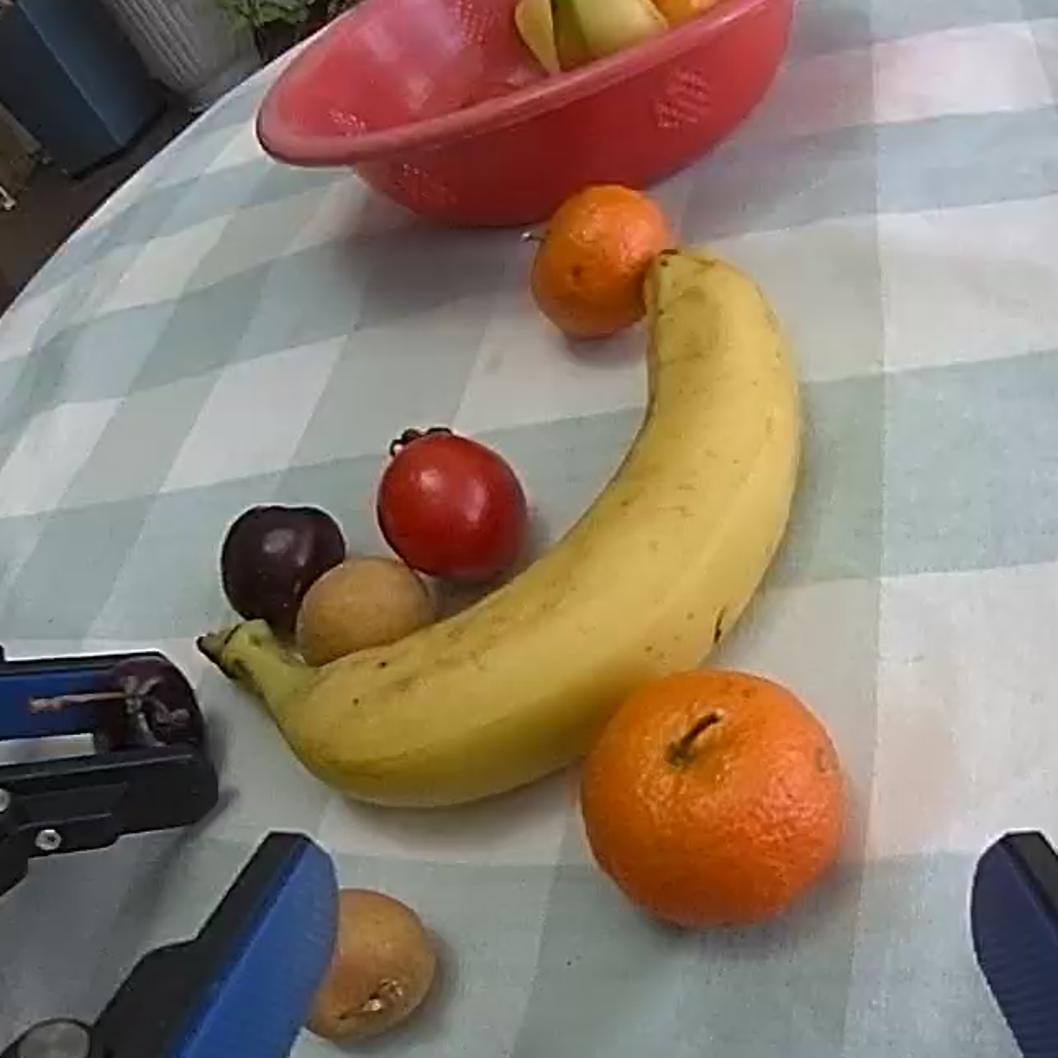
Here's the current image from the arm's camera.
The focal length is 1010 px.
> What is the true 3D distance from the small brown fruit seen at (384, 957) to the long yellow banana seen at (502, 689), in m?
Approximately 0.047 m.
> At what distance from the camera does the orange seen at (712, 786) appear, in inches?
The depth is 5.3 in.
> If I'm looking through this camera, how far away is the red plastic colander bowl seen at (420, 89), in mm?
About 341 mm from the camera.
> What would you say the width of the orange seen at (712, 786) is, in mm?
About 37 mm across.
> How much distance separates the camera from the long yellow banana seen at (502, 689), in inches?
Depth: 6.3 in.
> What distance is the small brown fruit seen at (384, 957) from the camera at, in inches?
5.8 in from the camera.
